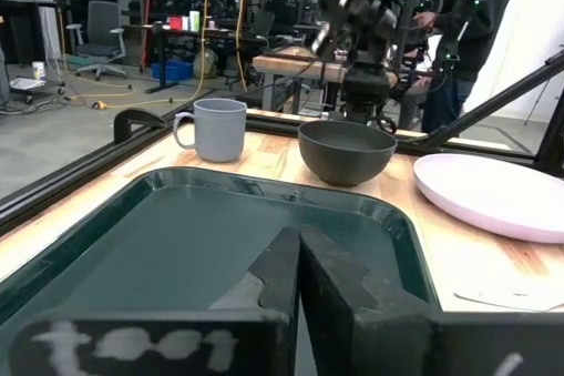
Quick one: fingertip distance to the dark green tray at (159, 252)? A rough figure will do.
30 centimeters.
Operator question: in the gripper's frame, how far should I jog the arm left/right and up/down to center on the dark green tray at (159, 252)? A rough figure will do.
Left 13 centimeters; down 14 centimeters.
